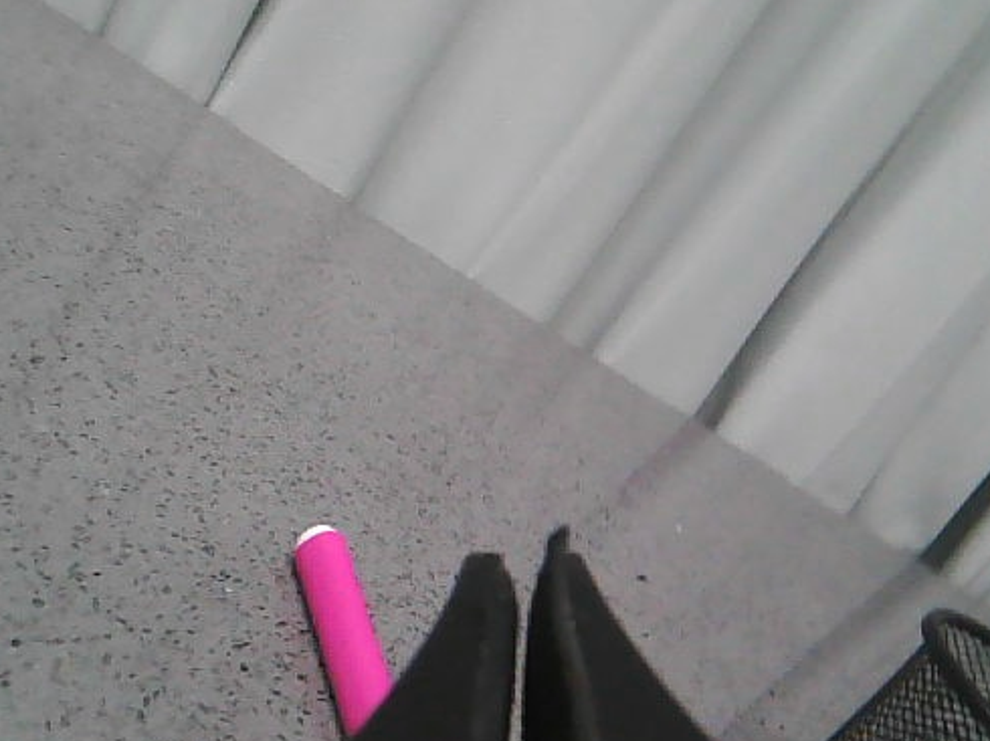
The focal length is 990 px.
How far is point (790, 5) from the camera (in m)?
0.63
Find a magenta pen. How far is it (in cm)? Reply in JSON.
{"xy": [322, 558], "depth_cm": 29.8}
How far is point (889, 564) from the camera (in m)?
0.72
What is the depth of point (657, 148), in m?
0.64
